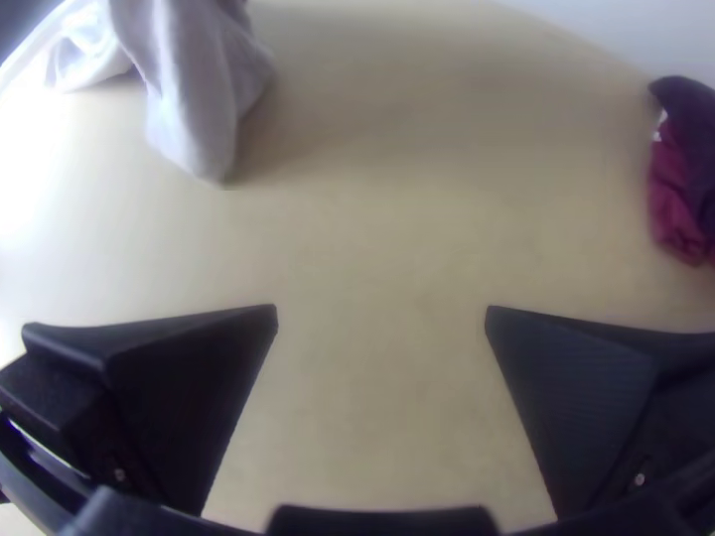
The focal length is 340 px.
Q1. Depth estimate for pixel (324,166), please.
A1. The depth is 23.4 centimetres.

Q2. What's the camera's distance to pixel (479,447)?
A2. About 17.4 centimetres from the camera.

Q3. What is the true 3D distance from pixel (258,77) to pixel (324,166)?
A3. I'd say 10.4 centimetres.

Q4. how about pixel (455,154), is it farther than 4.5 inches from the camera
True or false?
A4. True.

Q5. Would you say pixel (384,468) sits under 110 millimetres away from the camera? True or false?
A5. False.

